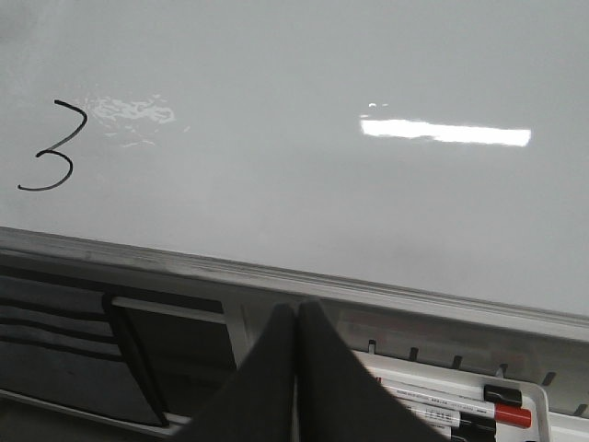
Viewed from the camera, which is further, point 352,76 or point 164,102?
point 164,102

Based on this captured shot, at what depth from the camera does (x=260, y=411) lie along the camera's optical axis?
0.068 m

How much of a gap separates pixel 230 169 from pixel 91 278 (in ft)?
0.701

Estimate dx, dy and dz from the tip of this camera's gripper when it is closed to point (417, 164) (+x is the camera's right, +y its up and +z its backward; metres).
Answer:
(0.083, 0.065, -0.199)

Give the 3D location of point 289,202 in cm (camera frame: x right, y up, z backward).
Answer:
(-0.7, 0.7, -34.5)

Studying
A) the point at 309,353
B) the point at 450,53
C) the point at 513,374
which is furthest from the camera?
the point at 513,374

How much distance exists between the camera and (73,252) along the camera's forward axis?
1.296 ft

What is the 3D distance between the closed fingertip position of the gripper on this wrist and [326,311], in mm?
262

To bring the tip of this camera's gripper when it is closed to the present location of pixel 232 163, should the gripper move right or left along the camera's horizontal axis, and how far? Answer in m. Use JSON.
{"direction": "left", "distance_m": 0.052}

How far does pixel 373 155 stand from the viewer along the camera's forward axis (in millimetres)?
323

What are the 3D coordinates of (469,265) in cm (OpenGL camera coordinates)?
(12.2, -3.9, -32.1)

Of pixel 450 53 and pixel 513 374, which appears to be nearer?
pixel 450 53

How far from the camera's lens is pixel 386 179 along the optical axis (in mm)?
323

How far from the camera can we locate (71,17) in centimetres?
36.8

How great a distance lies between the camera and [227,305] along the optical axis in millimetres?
441

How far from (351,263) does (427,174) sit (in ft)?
0.284

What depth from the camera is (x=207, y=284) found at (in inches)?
14.74

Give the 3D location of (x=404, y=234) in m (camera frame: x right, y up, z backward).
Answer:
(0.077, -0.017, -0.328)

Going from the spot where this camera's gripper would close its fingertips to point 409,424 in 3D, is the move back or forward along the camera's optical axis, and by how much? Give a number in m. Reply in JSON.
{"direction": "back", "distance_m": 0.053}

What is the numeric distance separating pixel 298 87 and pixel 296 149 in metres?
0.044

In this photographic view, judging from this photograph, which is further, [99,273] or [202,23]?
[99,273]

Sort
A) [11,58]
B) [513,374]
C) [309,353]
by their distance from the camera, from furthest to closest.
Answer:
[513,374], [11,58], [309,353]

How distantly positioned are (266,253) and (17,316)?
380 mm

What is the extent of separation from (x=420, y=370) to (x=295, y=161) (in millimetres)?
248

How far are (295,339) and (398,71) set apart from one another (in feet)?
0.840

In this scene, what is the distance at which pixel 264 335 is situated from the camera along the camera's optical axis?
0.094 metres

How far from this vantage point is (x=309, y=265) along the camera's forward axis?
35.0 centimetres
